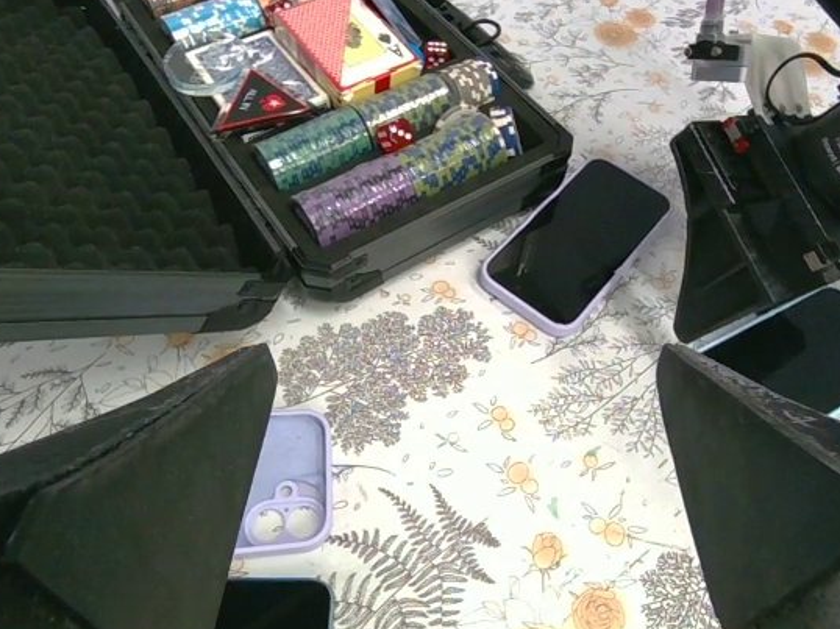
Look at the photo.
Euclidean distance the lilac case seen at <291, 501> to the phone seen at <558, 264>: 222 millimeters
